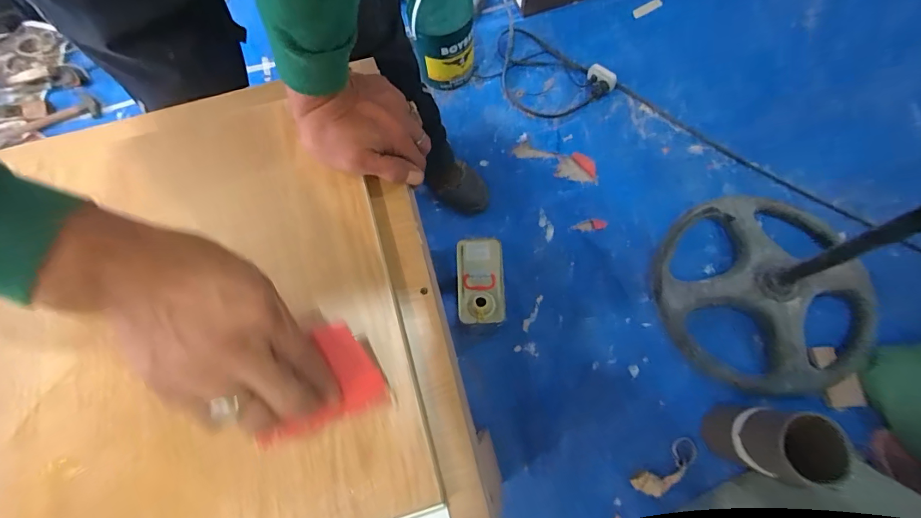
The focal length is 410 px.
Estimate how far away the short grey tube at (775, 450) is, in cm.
79.6
